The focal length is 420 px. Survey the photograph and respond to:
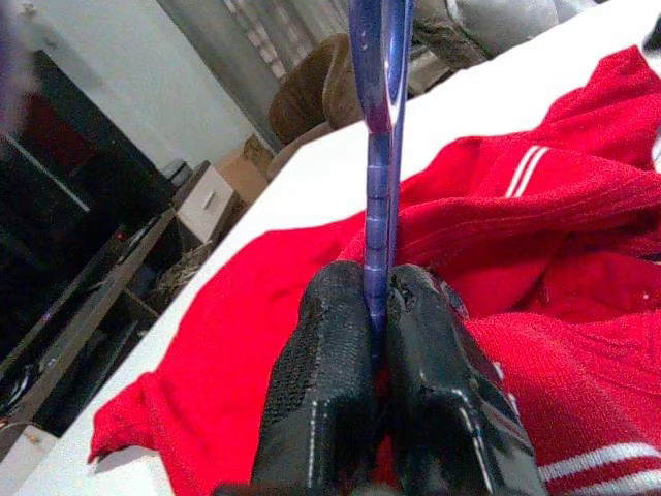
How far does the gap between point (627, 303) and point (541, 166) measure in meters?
0.070

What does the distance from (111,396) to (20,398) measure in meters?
0.786

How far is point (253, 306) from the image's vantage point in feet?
1.332

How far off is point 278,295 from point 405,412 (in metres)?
0.330

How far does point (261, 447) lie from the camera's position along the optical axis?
0.189ft

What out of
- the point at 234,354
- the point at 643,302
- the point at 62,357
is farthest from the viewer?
the point at 62,357

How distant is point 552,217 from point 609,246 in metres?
0.045

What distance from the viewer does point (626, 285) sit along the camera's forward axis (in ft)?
0.555

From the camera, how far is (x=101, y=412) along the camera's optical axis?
1.375 ft

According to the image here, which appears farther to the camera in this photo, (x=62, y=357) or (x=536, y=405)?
(x=62, y=357)

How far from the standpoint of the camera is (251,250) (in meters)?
0.513

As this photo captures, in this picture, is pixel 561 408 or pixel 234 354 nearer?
pixel 561 408

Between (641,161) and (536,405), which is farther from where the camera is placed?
(641,161)

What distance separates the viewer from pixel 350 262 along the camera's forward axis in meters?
0.094

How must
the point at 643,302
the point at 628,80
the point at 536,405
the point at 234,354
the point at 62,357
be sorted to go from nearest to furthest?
the point at 536,405
the point at 643,302
the point at 628,80
the point at 234,354
the point at 62,357

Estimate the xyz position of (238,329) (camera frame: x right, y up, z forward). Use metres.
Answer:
(-0.094, -0.077, 0.406)

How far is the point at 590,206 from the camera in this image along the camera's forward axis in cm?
15.3

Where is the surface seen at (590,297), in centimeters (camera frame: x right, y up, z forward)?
(10.8, -2.0, 17.4)

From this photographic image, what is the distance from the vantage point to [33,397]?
3.423ft

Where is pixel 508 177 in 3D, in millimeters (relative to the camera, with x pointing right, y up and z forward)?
(91, 38, 218)

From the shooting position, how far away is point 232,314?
1.396ft

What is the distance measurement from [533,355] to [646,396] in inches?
2.11

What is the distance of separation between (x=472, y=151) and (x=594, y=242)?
0.153 m
